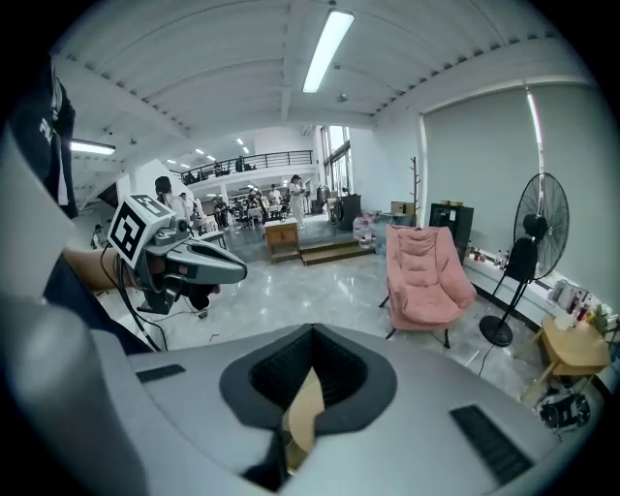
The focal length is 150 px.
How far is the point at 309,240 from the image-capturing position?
3.236m

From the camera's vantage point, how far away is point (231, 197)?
23.320 ft

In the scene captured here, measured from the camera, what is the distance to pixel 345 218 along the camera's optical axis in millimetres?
3517

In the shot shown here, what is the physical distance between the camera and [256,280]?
88.70 inches

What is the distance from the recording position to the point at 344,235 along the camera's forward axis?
131.02 inches

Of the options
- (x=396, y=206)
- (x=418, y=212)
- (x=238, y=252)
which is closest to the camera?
(x=418, y=212)

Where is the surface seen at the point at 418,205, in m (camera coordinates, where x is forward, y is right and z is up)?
(2.196, 1.911, 0.817)

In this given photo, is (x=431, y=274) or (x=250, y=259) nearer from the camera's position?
(x=431, y=274)

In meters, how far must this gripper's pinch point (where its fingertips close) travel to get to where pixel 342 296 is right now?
1.737

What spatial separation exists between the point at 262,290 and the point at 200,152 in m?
8.430

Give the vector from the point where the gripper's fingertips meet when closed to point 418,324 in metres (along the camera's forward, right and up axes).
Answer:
(0.737, 0.767, -0.468)

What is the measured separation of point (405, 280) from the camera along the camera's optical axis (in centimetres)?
114.8

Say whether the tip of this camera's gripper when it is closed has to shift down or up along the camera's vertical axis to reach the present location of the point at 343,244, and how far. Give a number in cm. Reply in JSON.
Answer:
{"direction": "up", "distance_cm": 19.6}

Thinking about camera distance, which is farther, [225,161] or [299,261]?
[225,161]

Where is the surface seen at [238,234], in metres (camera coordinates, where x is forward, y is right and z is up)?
(4.412, -2.375, 0.537)

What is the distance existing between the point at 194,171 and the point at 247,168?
130.89 inches

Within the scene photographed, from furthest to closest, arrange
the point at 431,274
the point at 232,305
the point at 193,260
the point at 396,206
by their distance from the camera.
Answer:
the point at 396,206, the point at 232,305, the point at 431,274, the point at 193,260

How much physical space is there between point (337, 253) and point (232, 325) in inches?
82.64

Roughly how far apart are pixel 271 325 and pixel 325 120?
3.609 meters

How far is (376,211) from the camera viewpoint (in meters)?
3.211

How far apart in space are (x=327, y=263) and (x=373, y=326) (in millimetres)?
1531

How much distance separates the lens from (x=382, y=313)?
1.383 meters

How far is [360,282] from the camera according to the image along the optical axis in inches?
77.39

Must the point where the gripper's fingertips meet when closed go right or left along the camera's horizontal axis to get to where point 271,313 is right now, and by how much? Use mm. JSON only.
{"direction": "left", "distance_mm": 450}

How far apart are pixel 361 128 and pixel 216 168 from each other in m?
7.343

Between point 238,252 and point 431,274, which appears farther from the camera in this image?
point 238,252

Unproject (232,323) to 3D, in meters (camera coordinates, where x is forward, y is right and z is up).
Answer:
(1.395, -0.871, -0.790)
